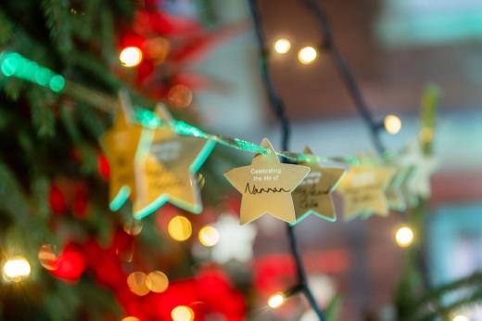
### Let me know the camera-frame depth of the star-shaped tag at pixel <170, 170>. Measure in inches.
27.9

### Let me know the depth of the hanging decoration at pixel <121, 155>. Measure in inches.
29.0

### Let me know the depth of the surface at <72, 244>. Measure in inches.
38.7

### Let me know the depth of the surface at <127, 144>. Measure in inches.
29.1

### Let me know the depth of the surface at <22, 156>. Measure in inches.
33.7

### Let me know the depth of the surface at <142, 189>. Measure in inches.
28.1

